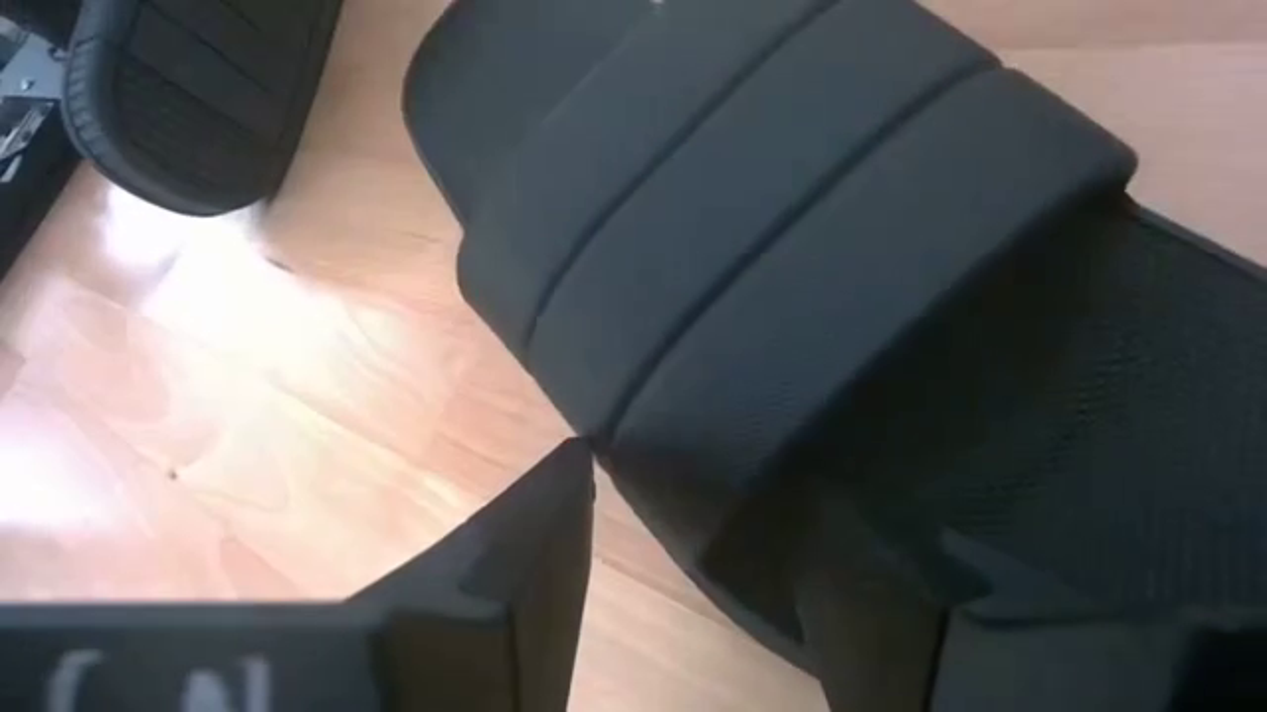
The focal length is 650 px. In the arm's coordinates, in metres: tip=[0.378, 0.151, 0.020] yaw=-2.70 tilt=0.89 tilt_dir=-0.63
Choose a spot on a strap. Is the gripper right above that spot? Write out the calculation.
Strap: at (771, 218)
Where the gripper would land: (695, 464)
Error right in the picture: about 0.022 m
Error up in the picture: about 0.030 m
Picture right, in the arm's axes = (cos(yaw), sin(yaw)) = (cos(-2.70), sin(-2.70)) = (-0.904, -0.427)
Picture up, in the arm's axes = (-sin(yaw), cos(yaw)) = (0.427, -0.904)
Move = error right * picture right + error up * picture up = 0.022 * (-0.904, -0.427) + 0.030 * (0.427, -0.904) = (-0.007, -0.037) m
New position = tip + move = (0.378, 0.151) + (-0.007, -0.037) = (0.371, 0.114) m
Distance to move = sqrt((-0.007)^2 + (-0.037)^2) = 0.038 m
Lined up (within 0.02 m)? 0.038 >= 0.02, so no
